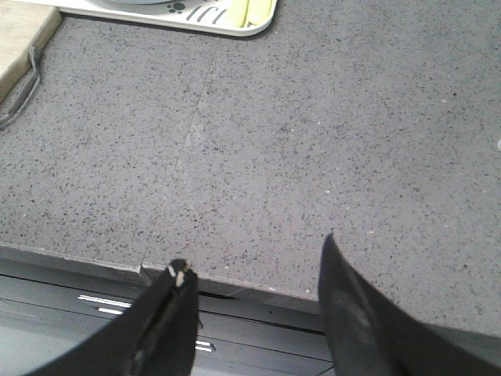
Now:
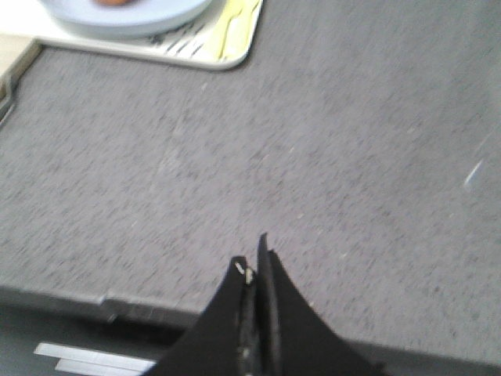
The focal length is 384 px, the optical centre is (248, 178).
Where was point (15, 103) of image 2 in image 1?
[40, 75]
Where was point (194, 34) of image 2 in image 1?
[215, 0]
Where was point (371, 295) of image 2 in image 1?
[398, 271]
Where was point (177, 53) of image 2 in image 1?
[198, 20]
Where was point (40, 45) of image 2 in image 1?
[60, 15]
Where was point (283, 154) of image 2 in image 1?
[310, 127]
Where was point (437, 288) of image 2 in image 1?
[466, 266]
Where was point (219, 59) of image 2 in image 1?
[242, 25]
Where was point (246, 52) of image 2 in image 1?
[270, 18]
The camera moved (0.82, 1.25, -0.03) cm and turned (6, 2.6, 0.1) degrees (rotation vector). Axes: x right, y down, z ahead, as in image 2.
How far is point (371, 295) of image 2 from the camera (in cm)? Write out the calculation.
Match in image 1: (398, 271)
Lens distortion: small
Without the rotation = (398, 271) rotated by (-6, -2.6, -0.1) degrees = (383, 313)
Shift in y = 313 - 295 = 18 px
Pixels from centre = 313 - 178 = 135 px
Depth = (focal length * move down - pixels from centre * move ahead) / shift = (384 * 1.25 - 135 * (-0.03)) / 18 = (480 - (-4.05)) / 18 = 484.05 / 18 = 26.9 cm
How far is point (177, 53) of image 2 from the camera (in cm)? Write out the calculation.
Match in image 1: (198, 20)
Lens distortion: small
Without the rotation = (198, 20) rotated by (-6, -2.6, -0.1) degrees = (182, 64)
Shift in y = 64 - 53 = 11 px
Pixels from centre = 64 - 178 = -114 px
Depth = (focal length * move down - pixels from centre * move ahead) / shift = (384 * 1.25 - (-114) * (-0.03)) / 11 = (480 - 3.42) / 11 = 476.58 / 11 = 43.3 cm
